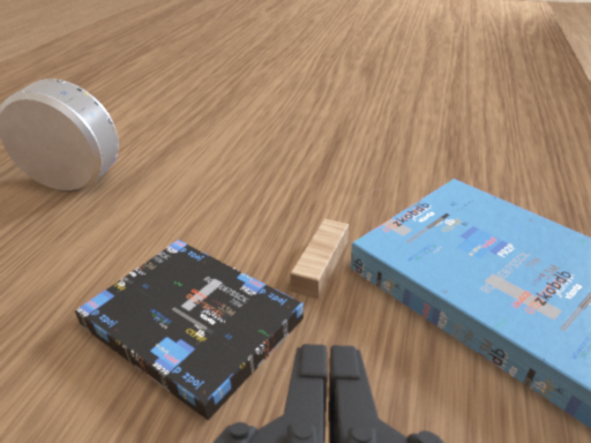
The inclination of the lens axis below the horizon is 36 deg.
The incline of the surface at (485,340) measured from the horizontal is 90 deg.
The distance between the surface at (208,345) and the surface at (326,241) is 10 centimeters.
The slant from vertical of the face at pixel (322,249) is 90 deg.
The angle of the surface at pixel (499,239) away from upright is 90 deg.
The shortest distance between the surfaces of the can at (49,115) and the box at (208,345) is 10 centimeters.
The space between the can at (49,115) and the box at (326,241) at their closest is 18 centimeters.
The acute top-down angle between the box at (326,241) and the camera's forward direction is 24 deg.
